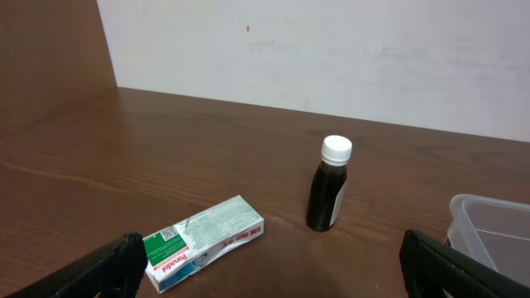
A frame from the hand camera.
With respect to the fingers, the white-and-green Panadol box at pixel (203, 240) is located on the left.
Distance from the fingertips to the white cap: 0.188 m.
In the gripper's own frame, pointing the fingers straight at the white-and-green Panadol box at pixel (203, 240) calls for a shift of 0.062 m left and 0.123 m down.
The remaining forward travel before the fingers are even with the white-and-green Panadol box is 0.126 m.
